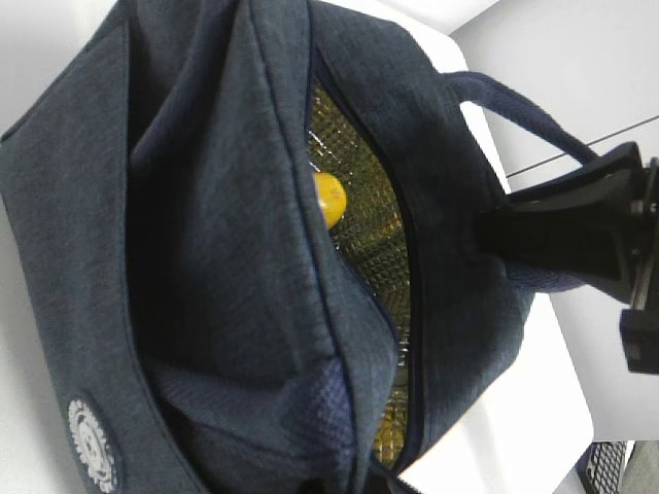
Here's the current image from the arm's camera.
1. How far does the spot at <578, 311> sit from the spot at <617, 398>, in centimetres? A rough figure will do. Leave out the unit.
12
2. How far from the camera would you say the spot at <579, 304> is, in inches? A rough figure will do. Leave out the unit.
26
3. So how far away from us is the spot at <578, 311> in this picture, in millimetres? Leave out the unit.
657
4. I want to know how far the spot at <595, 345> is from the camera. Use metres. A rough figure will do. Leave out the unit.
0.65
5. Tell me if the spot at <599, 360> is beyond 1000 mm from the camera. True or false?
False
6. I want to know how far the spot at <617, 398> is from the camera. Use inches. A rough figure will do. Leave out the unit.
26
